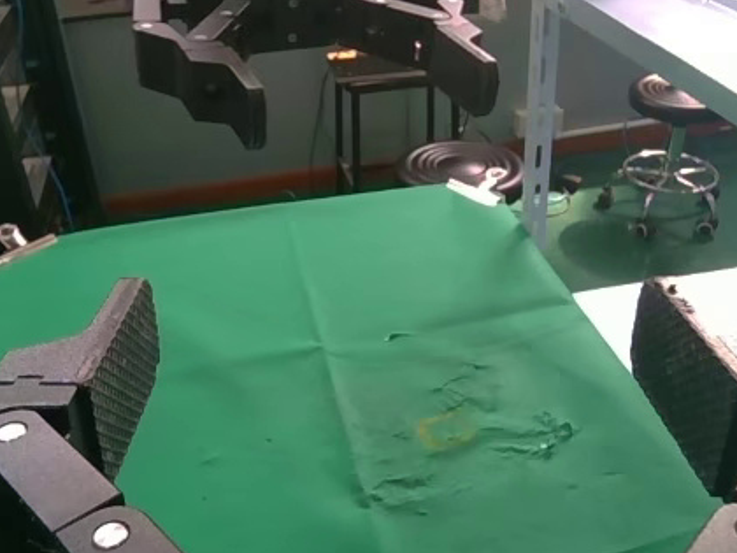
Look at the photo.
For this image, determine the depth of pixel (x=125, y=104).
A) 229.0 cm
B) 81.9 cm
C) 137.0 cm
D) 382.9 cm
A)
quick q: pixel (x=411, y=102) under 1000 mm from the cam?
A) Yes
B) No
B)
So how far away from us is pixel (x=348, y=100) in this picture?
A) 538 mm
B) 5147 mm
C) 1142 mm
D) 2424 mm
D)
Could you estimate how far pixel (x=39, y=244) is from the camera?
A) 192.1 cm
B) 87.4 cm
B)
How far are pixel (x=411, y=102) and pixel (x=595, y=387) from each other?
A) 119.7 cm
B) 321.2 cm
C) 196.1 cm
C)
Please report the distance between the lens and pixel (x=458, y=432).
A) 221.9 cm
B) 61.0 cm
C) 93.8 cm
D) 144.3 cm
B)
